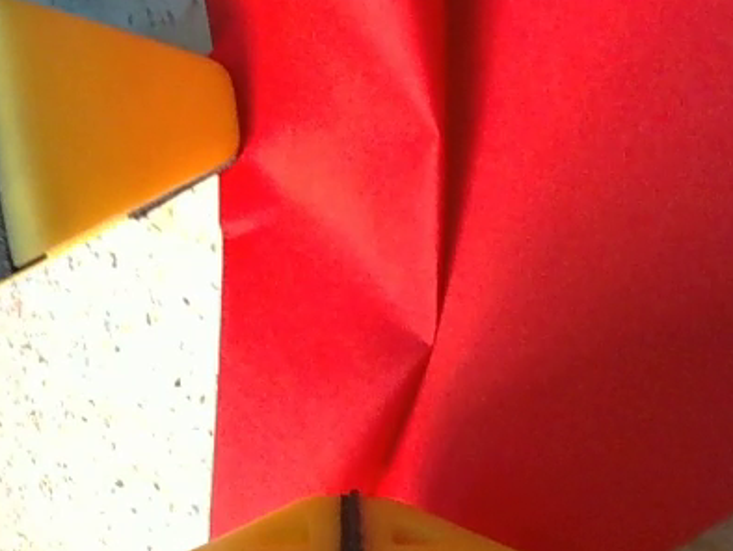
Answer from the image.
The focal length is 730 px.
What's the camera depth reading for the spot at pixel 270,430?
Answer: 12.0 cm
What's the depth of the paper at 583,185 in this frame?
Answer: 7.7 cm
What distance is there between the spot at pixel 646,414 and the paper at 583,185?
Answer: 2.5 cm
